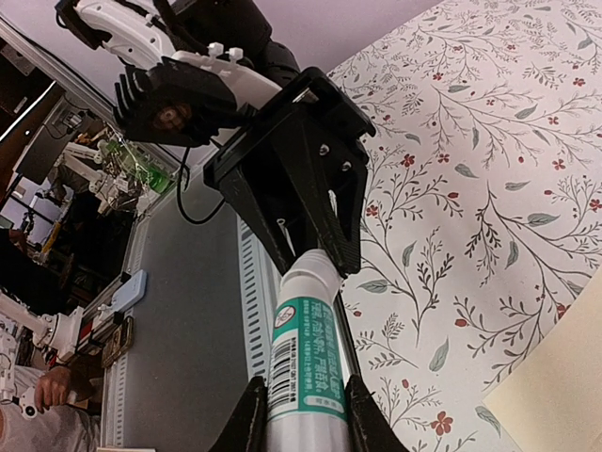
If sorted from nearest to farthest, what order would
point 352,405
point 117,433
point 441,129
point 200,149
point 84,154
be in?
point 352,405, point 441,129, point 117,433, point 200,149, point 84,154

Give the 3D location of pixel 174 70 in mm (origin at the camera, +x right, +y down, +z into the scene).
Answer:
(-52, -63, 114)

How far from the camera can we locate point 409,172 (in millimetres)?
358

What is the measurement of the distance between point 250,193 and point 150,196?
2.663 feet

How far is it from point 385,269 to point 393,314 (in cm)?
4.9

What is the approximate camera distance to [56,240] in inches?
108.28

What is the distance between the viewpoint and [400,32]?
1.774 feet

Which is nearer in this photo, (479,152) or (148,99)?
(148,99)

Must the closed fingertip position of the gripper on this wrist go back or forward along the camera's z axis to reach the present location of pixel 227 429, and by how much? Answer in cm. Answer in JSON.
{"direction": "back", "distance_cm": 3.0}

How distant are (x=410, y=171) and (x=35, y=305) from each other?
2.757 metres

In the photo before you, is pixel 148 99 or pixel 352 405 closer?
pixel 352 405

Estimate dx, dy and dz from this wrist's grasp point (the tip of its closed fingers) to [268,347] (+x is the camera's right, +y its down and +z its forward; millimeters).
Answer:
(-40, 90, 257)

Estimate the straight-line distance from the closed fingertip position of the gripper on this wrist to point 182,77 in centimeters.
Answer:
12.5

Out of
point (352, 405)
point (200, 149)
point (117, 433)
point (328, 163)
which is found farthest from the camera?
point (200, 149)

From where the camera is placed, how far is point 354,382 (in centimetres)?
8.2

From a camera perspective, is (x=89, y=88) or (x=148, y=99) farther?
(x=89, y=88)

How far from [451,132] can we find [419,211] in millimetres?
115

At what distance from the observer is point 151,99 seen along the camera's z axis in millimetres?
110

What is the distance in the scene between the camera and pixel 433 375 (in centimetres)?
23.2

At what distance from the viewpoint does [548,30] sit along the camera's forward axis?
0.316 m

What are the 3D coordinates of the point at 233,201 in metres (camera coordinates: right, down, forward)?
(-0.038, -0.013, 0.176)

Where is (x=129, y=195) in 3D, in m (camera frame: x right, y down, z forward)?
(-0.477, -0.080, 0.797)

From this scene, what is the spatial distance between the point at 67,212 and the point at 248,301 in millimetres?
3514

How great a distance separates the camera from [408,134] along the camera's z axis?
390 millimetres

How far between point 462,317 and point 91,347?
2.721 feet

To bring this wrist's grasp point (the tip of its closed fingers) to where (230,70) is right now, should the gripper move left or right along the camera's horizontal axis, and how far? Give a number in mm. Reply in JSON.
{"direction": "left", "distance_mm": 38}

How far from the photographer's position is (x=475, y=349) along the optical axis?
0.221 meters
